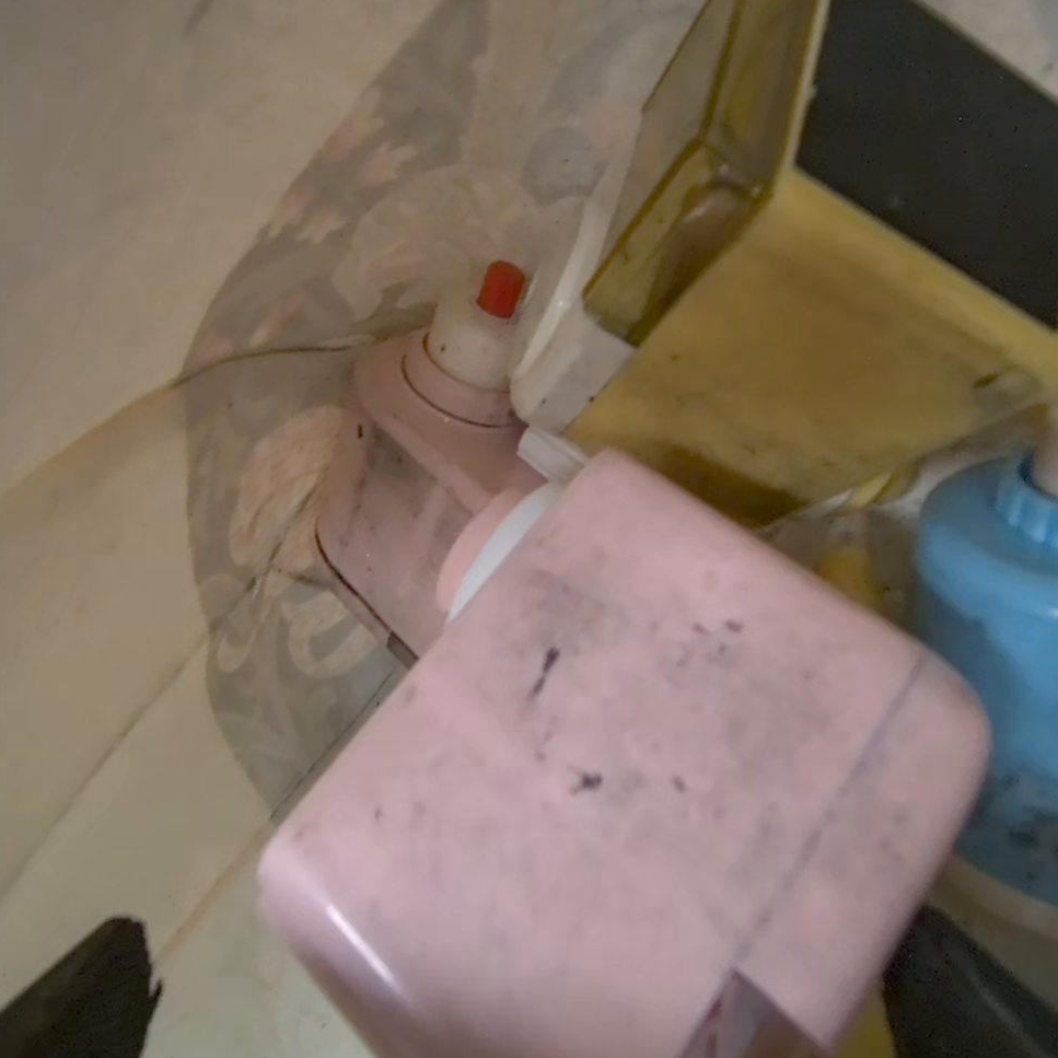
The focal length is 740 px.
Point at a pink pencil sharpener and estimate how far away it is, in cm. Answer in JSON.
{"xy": [616, 793], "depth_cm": 8.4}
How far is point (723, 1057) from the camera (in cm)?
7.7
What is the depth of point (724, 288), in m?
0.095
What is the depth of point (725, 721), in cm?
8.6
